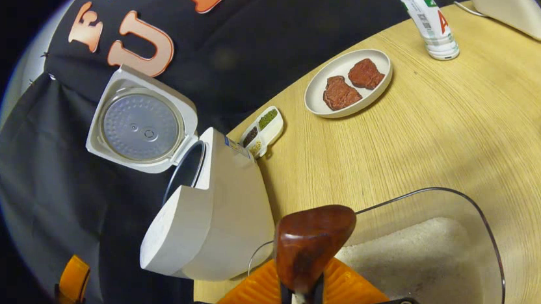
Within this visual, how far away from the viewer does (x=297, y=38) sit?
539mm

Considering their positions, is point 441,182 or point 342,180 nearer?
point 441,182

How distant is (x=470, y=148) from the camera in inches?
6.24

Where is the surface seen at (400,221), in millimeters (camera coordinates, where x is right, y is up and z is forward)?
(139, -85, 183)

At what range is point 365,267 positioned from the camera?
18.3 cm

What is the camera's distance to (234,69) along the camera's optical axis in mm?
632

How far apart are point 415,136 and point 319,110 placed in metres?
0.212

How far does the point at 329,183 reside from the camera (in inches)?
12.06

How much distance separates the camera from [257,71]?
0.639 metres

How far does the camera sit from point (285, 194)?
0.369m

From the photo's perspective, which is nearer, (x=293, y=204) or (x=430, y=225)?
(x=430, y=225)

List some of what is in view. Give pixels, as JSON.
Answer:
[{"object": "glass rice bowl", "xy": [467, 262]}]

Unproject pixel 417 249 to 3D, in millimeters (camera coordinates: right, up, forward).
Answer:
(146, -113, 151)

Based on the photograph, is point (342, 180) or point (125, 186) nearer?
point (342, 180)

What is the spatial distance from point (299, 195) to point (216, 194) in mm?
154

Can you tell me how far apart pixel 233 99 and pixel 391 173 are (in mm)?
632

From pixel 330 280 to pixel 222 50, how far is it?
2.236ft

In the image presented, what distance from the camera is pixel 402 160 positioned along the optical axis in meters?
0.229
